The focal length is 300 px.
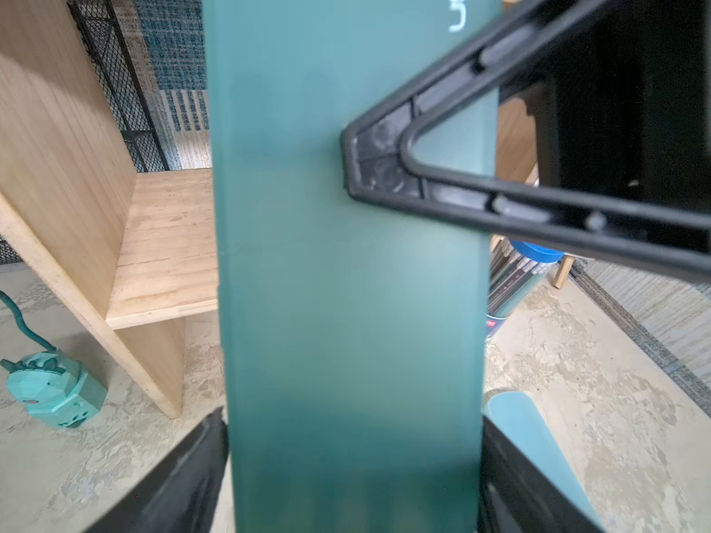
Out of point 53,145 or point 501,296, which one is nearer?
point 53,145

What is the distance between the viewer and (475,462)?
7.9 centimetres

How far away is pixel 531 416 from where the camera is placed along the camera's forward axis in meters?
0.44

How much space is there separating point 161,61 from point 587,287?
84.8 cm

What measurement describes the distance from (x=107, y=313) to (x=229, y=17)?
0.804ft

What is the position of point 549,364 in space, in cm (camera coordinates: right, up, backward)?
(32.1, -15.1, -50.5)

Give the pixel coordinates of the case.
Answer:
(351,323)

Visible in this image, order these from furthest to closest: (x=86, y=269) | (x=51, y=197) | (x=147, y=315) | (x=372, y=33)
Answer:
(x=147, y=315) → (x=86, y=269) → (x=51, y=197) → (x=372, y=33)

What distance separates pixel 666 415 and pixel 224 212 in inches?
27.22

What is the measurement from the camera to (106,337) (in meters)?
0.23

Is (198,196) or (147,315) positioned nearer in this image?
(147,315)

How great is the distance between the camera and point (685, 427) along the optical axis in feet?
1.54

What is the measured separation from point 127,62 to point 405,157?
0.51 meters

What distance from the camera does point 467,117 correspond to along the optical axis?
0.06 meters

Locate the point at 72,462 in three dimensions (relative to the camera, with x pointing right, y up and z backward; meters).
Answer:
(-0.324, -0.211, -0.337)

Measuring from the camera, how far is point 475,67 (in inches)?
2.40

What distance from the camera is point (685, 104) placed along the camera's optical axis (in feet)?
0.20
